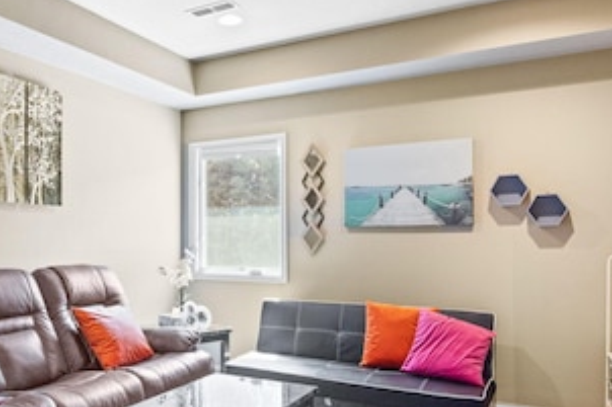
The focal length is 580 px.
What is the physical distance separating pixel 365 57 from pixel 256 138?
3.91ft

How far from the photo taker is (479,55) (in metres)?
4.12

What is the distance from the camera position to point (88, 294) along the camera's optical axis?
3.61m

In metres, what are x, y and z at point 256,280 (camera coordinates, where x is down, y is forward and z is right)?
(0.67, 4.99, -0.45)

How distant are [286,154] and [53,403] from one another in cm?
300

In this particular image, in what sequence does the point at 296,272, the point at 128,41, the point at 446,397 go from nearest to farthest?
1. the point at 446,397
2. the point at 128,41
3. the point at 296,272

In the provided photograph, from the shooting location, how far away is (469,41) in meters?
4.06

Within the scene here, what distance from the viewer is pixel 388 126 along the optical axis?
4.64 meters

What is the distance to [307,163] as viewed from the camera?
486 cm

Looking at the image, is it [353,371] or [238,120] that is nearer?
[353,371]

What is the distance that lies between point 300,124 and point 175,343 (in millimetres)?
2166

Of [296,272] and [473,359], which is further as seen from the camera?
[296,272]

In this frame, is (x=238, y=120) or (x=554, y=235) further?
(x=238, y=120)

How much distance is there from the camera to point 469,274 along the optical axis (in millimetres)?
4337

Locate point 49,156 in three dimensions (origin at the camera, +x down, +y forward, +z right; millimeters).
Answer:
(-319, 3753, -1744)

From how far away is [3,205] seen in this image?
3.43 metres

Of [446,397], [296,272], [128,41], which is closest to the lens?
[446,397]

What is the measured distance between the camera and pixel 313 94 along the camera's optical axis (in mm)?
4889

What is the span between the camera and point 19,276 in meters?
3.17

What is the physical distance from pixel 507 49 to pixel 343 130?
4.16ft

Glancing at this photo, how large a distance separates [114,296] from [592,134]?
3.30 metres

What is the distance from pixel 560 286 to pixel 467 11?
1885 millimetres

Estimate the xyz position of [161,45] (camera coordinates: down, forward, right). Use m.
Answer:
(-1.19, 4.42, -1.12)
